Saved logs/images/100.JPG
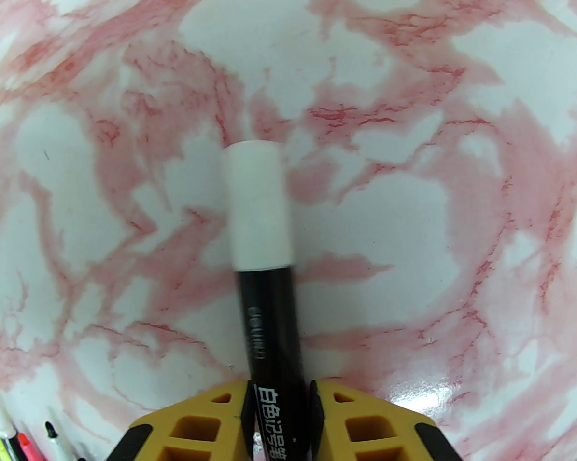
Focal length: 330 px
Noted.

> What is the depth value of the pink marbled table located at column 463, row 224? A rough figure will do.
About 3 inches
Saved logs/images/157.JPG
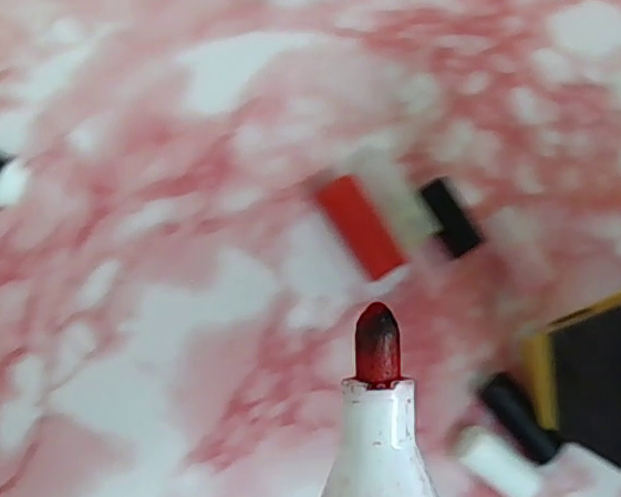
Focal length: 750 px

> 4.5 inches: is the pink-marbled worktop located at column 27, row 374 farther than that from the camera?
Yep
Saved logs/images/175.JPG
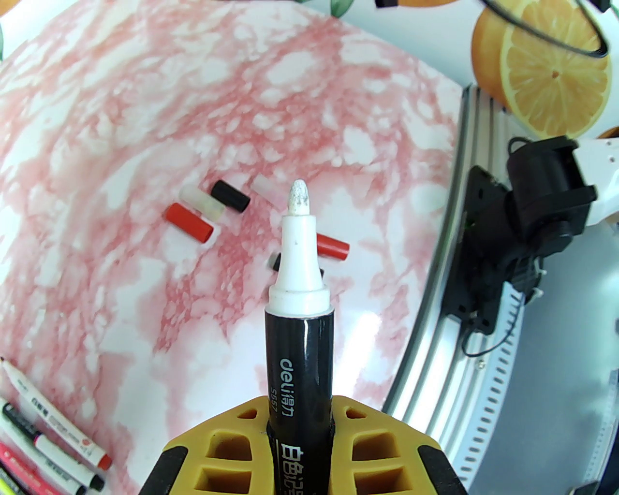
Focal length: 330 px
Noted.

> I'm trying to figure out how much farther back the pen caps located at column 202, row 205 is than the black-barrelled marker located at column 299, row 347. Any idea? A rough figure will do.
About 7 inches
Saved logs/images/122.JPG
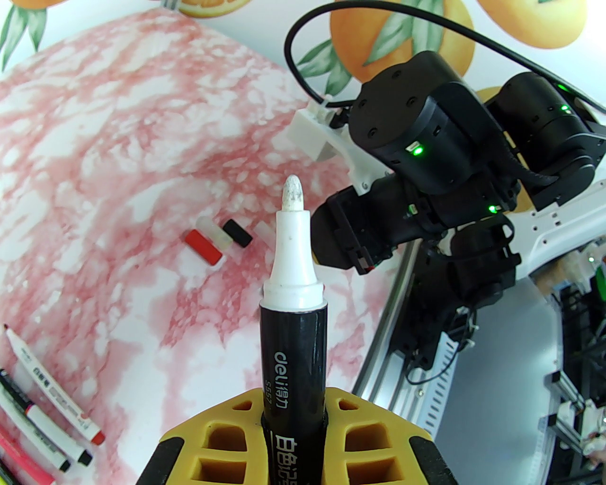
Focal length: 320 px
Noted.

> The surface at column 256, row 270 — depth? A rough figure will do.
About 13 inches
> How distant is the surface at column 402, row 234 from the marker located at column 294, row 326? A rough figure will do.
About 7 inches
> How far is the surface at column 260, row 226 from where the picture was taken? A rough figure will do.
About 13 inches
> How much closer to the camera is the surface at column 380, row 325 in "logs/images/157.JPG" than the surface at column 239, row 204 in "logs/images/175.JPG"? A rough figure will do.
7 inches
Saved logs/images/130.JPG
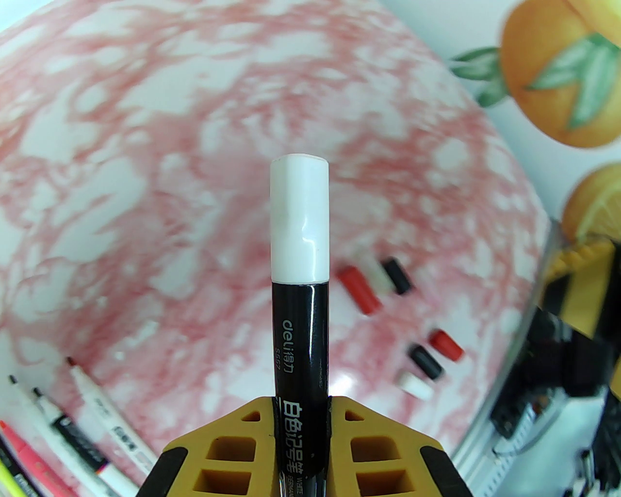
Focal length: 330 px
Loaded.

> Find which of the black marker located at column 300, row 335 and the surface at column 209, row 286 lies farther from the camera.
The surface at column 209, row 286
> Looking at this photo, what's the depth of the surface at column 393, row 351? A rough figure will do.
About 10 inches
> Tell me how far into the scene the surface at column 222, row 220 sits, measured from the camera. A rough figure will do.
About 9 inches
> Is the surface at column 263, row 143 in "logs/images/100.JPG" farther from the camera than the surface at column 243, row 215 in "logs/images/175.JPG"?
Nope
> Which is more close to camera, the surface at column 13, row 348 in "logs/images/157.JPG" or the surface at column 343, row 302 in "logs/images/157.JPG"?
The surface at column 13, row 348 in "logs/images/157.JPG"
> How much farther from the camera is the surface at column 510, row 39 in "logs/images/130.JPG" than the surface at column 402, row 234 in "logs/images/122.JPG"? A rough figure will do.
4 inches
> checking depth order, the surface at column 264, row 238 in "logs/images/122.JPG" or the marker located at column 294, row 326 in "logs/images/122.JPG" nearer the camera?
The marker located at column 294, row 326 in "logs/images/122.JPG"
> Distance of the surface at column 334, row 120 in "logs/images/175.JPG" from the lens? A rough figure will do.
About 13 inches
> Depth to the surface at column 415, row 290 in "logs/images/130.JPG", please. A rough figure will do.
About 11 inches
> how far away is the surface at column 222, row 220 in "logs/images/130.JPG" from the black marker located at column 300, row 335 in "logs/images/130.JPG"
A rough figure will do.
About 7 inches
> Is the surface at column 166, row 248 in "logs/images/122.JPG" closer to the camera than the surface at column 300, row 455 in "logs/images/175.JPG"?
Nope
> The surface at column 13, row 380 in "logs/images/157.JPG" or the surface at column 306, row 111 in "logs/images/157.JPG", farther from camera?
The surface at column 306, row 111 in "logs/images/157.JPG"
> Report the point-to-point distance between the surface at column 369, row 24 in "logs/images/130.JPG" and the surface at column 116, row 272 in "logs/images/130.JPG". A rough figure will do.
About 18 inches
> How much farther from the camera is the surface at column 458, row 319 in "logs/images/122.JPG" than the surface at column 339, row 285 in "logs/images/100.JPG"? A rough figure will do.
12 inches
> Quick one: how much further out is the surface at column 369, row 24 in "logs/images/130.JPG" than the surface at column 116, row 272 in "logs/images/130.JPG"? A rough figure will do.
About 7 inches
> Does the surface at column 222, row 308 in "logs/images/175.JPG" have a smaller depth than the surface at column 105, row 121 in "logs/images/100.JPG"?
Nope
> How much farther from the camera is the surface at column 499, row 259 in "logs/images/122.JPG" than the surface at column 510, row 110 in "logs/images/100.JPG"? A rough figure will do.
7 inches
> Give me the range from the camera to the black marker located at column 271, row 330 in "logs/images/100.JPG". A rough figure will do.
About 3 inches
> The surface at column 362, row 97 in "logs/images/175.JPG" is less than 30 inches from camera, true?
Yep
